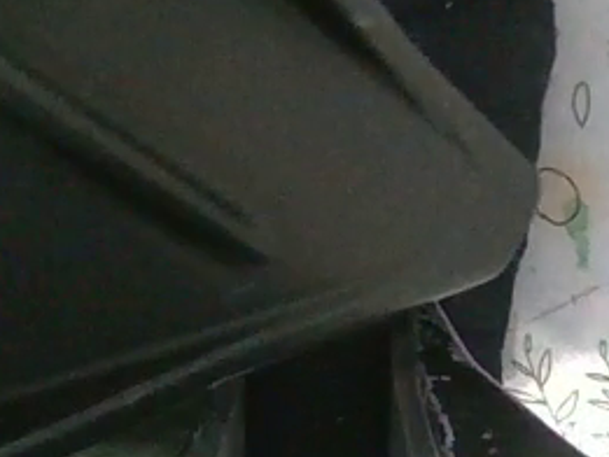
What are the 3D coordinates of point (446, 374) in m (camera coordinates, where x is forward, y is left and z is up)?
(0.104, -0.015, -0.015)

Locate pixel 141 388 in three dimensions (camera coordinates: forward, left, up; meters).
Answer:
(0.085, 0.014, -0.013)

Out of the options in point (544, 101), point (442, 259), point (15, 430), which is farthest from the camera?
point (544, 101)

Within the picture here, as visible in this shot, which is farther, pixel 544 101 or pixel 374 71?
pixel 544 101

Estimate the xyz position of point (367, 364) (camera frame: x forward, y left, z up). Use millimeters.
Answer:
(114, -7, -15)

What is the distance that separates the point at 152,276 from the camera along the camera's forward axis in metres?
0.080

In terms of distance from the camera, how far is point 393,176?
9.4cm

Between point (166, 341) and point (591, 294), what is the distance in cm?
8.1

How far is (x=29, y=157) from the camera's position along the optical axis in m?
0.069

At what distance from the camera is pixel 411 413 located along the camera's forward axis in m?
0.094

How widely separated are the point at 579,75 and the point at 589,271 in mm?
28

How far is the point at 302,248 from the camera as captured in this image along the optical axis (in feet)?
0.294

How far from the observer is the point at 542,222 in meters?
0.147

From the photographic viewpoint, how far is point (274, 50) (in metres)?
0.080

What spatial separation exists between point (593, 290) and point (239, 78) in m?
0.084

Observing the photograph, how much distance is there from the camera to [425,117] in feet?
0.306

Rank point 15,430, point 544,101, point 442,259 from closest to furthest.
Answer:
point 15,430 < point 442,259 < point 544,101

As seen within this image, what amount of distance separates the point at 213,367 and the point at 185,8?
0.106 ft

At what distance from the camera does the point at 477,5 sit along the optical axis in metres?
0.111

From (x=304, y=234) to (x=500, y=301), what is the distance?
0.224ft

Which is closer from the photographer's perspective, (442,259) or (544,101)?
(442,259)
